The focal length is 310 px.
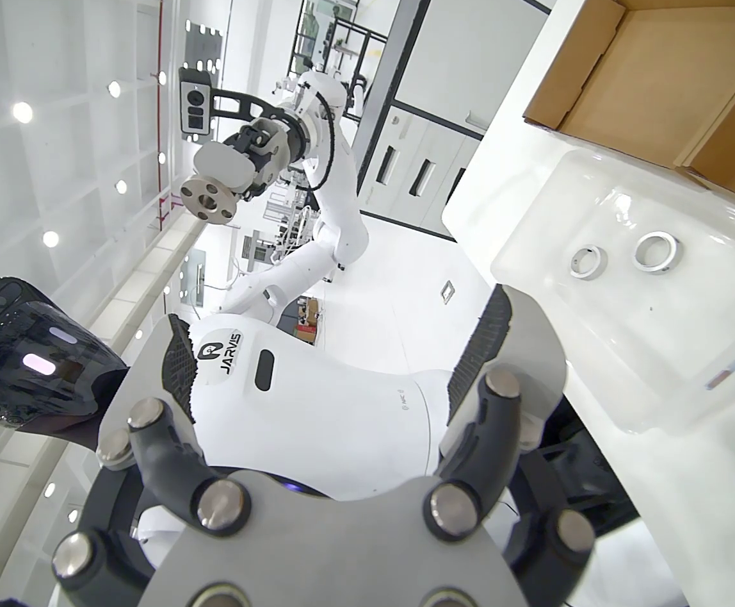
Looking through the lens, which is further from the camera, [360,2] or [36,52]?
[360,2]

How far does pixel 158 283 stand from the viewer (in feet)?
15.700

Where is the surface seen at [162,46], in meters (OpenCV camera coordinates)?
(-3.144, -3.956, 4.185)

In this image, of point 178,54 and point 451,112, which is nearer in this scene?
point 451,112

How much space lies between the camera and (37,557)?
285.0 centimetres

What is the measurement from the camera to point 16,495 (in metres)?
2.602

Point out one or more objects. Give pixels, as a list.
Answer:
- rings (589, 263)

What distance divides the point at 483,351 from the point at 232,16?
610.8 cm

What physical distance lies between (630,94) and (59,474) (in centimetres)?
518.2

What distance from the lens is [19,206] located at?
2.816 m

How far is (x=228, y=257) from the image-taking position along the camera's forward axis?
5.566 m

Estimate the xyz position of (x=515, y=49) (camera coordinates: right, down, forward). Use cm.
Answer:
(42.9, -73.3, 86.7)

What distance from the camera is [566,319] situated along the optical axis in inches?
18.58

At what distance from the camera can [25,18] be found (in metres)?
2.293

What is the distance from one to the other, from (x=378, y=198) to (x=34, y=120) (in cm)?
427.2

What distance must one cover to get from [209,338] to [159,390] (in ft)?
1.222

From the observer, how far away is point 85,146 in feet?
11.336
